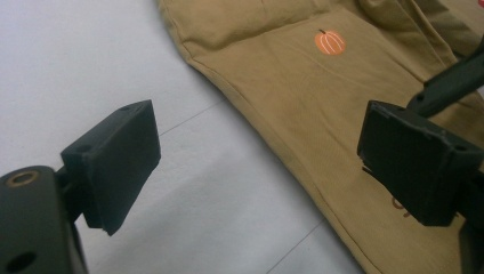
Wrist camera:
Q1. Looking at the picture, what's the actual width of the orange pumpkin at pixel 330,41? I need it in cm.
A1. 2.4 centimeters.

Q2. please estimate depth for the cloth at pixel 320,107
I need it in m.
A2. 0.166 meters.

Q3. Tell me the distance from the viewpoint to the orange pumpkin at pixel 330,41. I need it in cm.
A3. 19.6 centimeters.

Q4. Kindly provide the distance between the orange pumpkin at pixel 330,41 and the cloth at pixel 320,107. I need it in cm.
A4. 6.6 centimeters.

